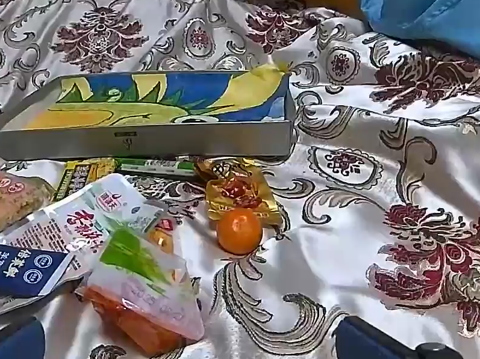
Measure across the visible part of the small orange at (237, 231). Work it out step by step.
Real size ~ 3.3 cm
Edges: (217, 231), (262, 231)
Size in the image = 262 - 217 = 45 px
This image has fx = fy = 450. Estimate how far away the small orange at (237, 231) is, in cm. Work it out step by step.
Distance = focal length * real size / size in the image = 450 * 3.3 / 45 = 33.0 cm
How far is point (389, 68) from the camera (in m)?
0.54
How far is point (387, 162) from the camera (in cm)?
41.0
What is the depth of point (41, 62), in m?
0.71
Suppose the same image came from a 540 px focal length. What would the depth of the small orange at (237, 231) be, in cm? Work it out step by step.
Distance = focal length * real size / size in the image = 540 * 3.3 / 45 = 39.6 cm
